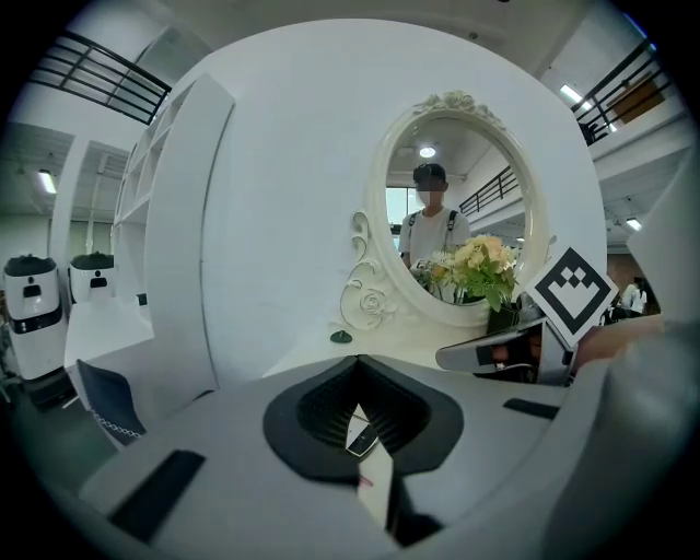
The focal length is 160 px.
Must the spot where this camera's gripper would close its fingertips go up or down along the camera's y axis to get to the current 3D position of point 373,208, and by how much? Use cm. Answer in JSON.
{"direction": "up", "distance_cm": 22.5}

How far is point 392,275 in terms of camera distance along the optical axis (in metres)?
0.40

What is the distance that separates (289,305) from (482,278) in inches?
20.62

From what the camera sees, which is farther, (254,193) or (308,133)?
(254,193)

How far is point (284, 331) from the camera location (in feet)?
1.71

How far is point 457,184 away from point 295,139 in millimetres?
545

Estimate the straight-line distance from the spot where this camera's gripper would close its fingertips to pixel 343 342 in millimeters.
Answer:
294

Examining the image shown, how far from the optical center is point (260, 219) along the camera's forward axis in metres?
0.51

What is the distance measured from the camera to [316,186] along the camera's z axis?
1.516 ft

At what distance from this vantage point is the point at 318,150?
0.45 m

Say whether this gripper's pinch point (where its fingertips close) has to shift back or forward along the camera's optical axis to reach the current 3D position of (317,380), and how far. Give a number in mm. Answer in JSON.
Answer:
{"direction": "back", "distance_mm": 34}

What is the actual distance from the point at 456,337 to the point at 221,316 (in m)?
0.84

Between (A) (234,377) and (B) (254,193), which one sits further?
(A) (234,377)

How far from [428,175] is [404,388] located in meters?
0.52

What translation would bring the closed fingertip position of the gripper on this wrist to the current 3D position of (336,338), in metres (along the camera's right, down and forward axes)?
(-0.044, 0.095, 0.278)

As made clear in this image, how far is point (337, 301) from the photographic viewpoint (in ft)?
1.56

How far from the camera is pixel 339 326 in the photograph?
1.426 feet

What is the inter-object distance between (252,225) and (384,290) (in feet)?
1.62

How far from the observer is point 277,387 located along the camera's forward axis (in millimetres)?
67

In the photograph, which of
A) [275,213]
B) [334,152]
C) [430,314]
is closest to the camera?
[430,314]

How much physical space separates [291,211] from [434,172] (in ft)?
1.46

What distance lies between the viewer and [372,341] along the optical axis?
39.9 centimetres

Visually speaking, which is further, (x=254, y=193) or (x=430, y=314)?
(x=254, y=193)

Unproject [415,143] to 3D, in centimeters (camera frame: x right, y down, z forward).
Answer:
(18.9, -39.8, 39.4)

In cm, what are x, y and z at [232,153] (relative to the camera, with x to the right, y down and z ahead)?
(-51.0, -53.4, 51.9)

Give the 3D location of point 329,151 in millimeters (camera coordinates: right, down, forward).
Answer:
(-67, -394, 441)

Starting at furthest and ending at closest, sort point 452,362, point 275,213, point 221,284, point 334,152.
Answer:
1. point 221,284
2. point 275,213
3. point 334,152
4. point 452,362
